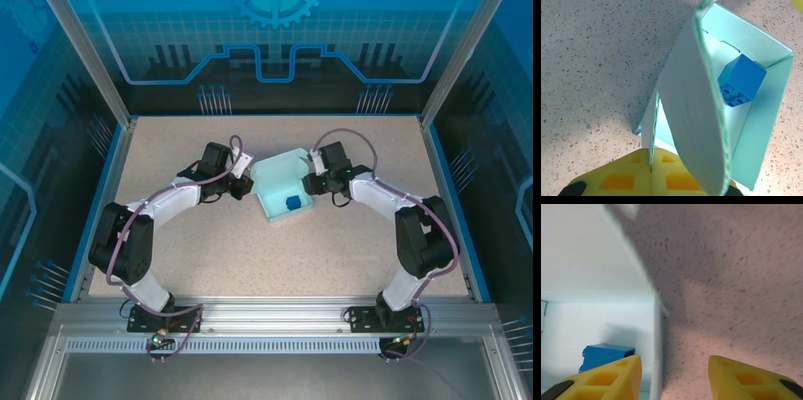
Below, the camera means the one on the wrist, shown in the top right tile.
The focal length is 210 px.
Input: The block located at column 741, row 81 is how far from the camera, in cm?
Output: It's roughly 19.9 cm from the lens.
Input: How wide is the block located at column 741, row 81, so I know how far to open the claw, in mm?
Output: It's about 41 mm across.
